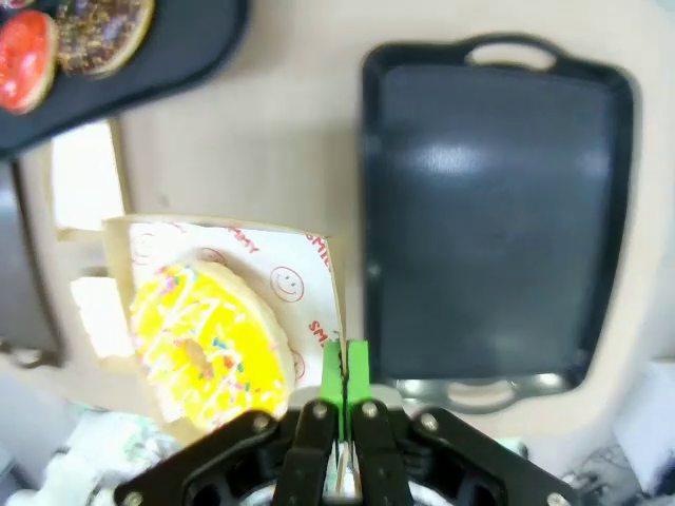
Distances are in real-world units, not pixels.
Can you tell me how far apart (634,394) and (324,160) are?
78.19 inches

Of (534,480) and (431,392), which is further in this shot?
(431,392)

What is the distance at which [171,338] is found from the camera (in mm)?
175

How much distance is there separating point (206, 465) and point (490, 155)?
0.350 m

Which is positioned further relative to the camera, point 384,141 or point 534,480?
point 384,141

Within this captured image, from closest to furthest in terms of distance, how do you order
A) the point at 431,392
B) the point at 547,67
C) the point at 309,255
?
the point at 309,255, the point at 547,67, the point at 431,392

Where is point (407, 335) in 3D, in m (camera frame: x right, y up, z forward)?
(0.078, -0.084, 0.423)

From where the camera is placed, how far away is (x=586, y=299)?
38.4cm

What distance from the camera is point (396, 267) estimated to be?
394 millimetres

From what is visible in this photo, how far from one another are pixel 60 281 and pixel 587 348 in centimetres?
72.6

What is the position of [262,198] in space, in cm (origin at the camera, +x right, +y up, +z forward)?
(-7.9, 6.5, 38.6)

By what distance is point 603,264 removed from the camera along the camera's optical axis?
14.11 inches

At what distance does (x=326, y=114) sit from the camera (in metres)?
0.348

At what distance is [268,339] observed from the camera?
163 mm

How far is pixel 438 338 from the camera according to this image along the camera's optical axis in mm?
421

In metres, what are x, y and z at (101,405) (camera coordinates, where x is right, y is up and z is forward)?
(-0.419, -0.254, 0.553)

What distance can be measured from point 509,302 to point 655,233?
8.40 inches

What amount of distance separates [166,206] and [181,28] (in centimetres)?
19.6

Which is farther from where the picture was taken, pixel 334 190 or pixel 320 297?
pixel 334 190

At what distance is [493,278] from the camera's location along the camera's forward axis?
0.387m

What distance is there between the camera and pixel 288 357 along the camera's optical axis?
172 mm

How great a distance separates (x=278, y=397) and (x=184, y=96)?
327mm

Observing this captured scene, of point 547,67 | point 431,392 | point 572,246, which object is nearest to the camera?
point 547,67
